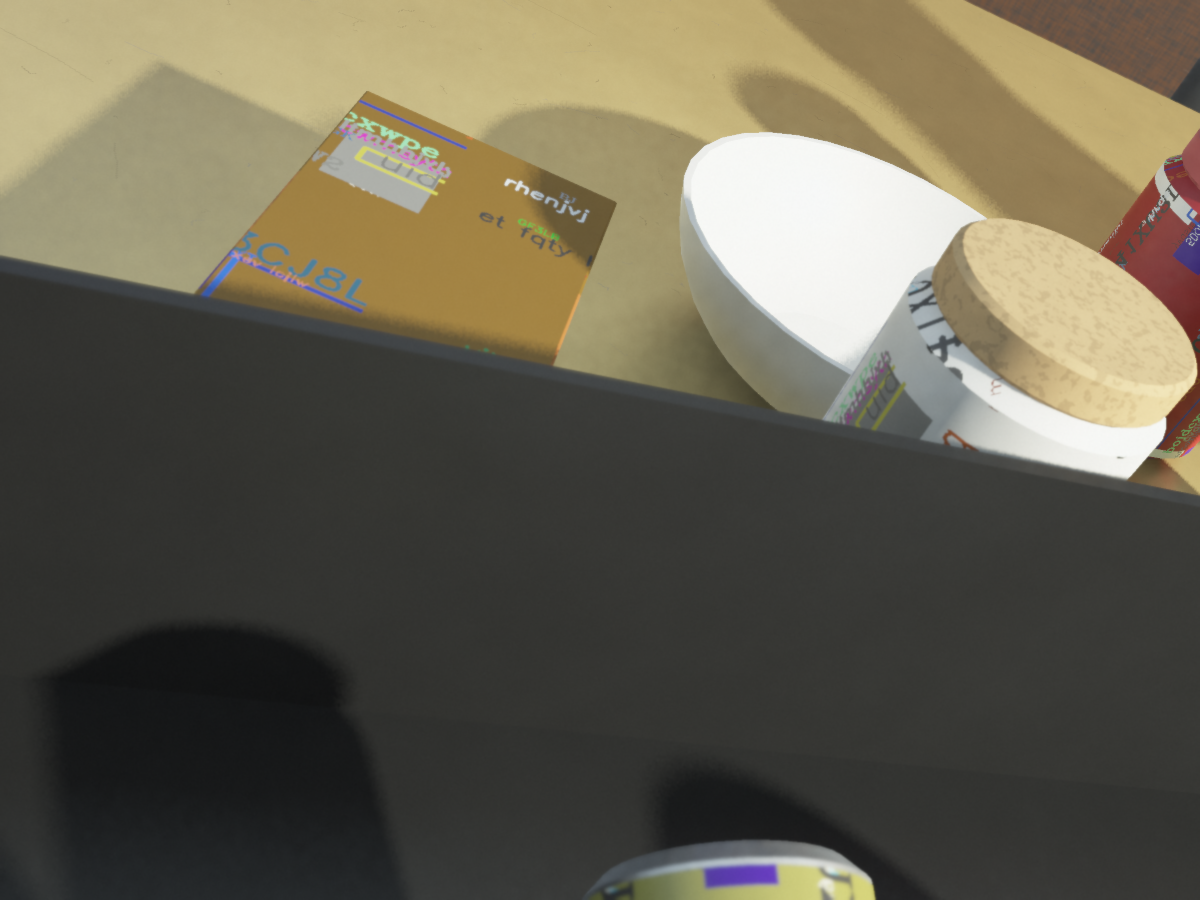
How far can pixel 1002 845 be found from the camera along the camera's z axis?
38.5cm

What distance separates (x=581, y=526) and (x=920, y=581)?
92mm

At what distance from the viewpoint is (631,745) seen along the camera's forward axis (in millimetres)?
362

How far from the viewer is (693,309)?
0.541 metres

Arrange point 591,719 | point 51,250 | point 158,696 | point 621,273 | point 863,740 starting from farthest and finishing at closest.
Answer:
point 621,273
point 51,250
point 863,740
point 591,719
point 158,696

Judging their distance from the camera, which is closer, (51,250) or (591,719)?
(591,719)

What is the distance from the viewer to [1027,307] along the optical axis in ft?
1.106

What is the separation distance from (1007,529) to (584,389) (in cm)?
11.9

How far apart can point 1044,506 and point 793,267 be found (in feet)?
0.883

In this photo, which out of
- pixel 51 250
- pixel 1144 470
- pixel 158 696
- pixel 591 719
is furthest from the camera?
pixel 1144 470

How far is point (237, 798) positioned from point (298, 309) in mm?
127

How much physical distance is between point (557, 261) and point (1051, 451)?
0.162 m

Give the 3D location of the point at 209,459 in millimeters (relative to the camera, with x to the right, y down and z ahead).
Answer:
(-80, 2, 271)

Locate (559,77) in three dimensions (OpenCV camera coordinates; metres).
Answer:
(-0.020, -0.183, 0.651)

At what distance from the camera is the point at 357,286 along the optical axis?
37.0 centimetres

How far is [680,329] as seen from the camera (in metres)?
0.527

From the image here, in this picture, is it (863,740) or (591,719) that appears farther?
(863,740)

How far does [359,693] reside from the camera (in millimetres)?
333

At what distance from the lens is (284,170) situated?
1.660 ft

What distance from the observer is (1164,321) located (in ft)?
1.188

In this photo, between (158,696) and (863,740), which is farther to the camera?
(863,740)

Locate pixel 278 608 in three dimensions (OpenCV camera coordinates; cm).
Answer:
(-7.4, 3.7, 30.6)

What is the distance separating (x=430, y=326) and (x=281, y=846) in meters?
0.143
